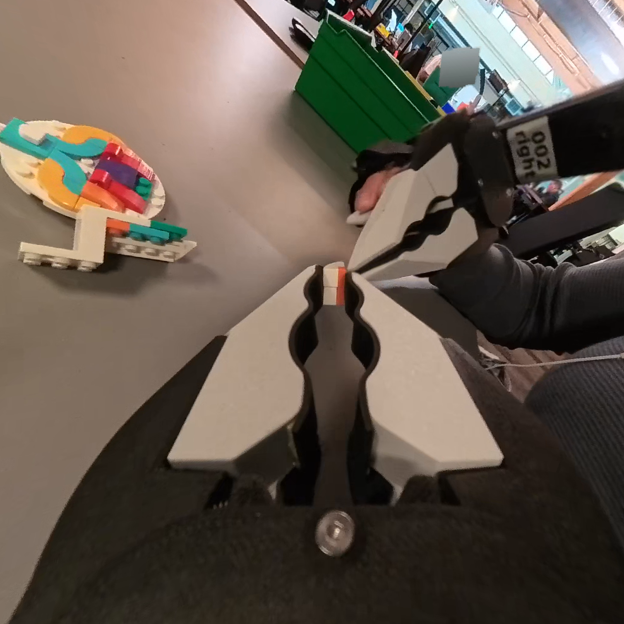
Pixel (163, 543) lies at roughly 52 millimetres from the camera.
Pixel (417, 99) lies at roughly 589 millimetres from the camera.
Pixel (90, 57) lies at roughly 238 millimetres from the camera.
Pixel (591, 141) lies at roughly 171 millimetres from the camera.
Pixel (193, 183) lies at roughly 228 millimetres from the camera.
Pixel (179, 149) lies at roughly 240 millimetres from the camera.
